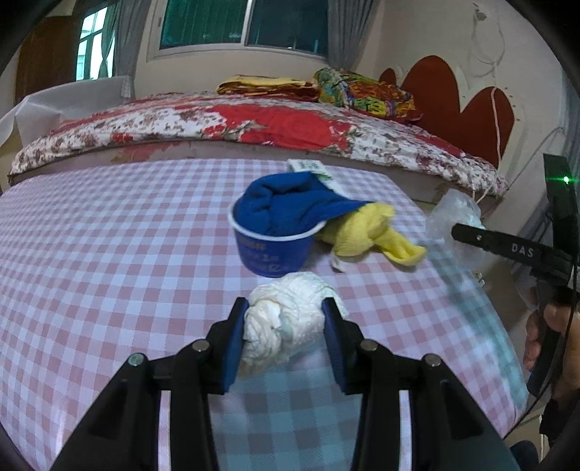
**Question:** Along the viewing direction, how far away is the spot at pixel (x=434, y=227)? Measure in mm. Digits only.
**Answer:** 212

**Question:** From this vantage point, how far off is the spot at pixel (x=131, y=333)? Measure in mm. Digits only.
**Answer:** 135

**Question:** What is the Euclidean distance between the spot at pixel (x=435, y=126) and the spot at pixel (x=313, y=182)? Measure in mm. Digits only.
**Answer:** 1286

